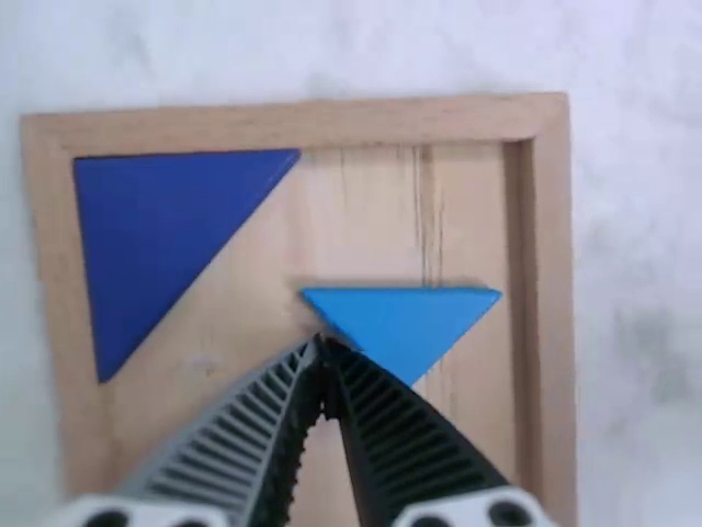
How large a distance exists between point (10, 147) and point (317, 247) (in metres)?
0.073

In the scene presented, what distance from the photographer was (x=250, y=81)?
11.6 cm

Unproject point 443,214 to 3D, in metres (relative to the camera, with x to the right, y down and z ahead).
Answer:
(0.023, -0.012, 0.123)

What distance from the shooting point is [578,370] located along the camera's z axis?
133mm

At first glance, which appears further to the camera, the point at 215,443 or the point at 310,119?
the point at 310,119

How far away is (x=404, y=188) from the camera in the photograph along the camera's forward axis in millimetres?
122

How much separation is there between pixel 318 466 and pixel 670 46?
0.140 metres

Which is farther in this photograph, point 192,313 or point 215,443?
point 192,313

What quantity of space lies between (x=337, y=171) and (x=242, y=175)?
0.022 m

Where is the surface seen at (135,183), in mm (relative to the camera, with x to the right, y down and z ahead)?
(-48, -18, 111)

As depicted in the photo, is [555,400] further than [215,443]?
Yes

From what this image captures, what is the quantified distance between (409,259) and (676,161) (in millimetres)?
75

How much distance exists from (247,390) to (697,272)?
0.122 m

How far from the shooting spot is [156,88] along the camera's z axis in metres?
0.114

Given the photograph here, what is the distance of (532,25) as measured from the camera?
0.122m

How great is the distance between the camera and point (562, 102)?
120mm

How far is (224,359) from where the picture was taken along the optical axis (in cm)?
12.1

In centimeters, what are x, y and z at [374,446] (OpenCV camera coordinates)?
(0.4, 3.3, 9.1)

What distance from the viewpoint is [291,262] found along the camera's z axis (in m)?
0.120

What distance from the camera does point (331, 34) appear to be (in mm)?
117
